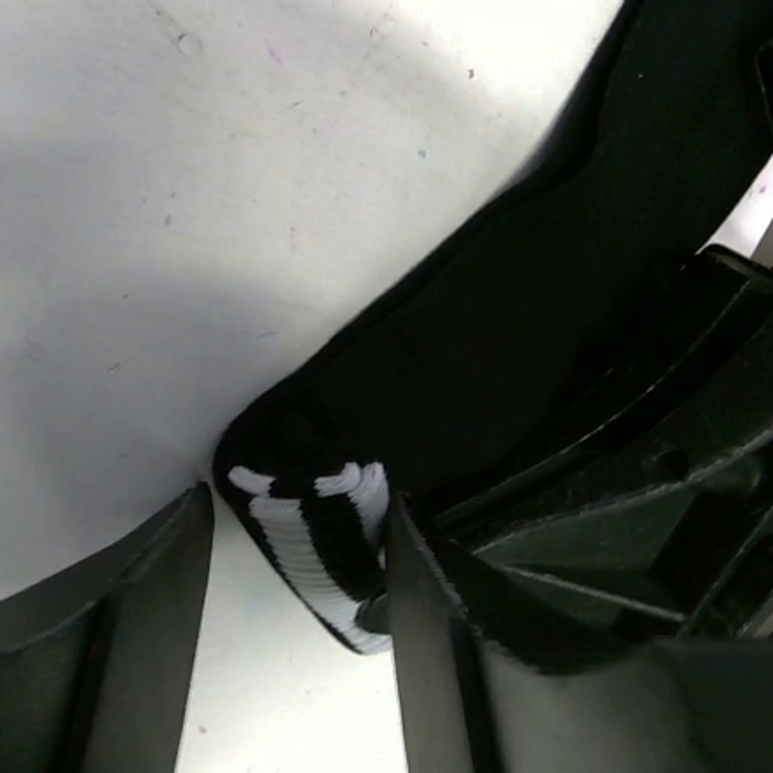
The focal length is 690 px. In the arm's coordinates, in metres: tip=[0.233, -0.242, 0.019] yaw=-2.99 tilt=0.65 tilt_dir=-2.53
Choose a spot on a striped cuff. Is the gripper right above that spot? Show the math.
Striped cuff: pixel (316, 541)
Going straight down, the gripper lands at: (294, 504)
Error right in the image ≈ 0.001 m
Error up in the image ≈ -0.006 m
Image right, in the arm's axes = (cos(yaw), sin(yaw)) = (cos(-2.99), sin(-2.99)) = (-0.989, -0.151)
Image up, in the arm's axes = (-sin(yaw), cos(yaw)) = (0.151, -0.989)
Move = error right × image right + error up × image up = 0.001 × (-0.989, -0.151) + (-0.006) × (0.151, -0.989) = (-0.002, 0.006) m
Goal = tip + move = (0.233, -0.242) + (-0.002, 0.006) = (0.231, -0.236) m
Distance to move = √((-0.002)² + 0.006²) = 0.006 m
Lined up (within 0.02 m)? 0.006 < 0.02, so yes
